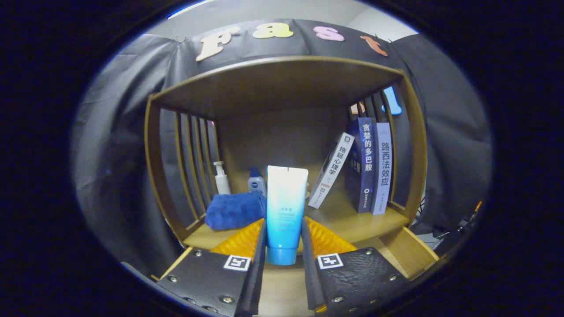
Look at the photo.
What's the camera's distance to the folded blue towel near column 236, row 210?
32.3 centimeters
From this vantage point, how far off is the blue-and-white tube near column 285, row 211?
11.7 centimeters
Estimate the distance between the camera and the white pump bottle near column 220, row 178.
46.3 centimeters
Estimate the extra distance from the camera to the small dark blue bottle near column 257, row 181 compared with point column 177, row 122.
21.3 centimeters
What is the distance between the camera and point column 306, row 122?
52.9 centimeters
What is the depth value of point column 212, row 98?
28.6 centimeters
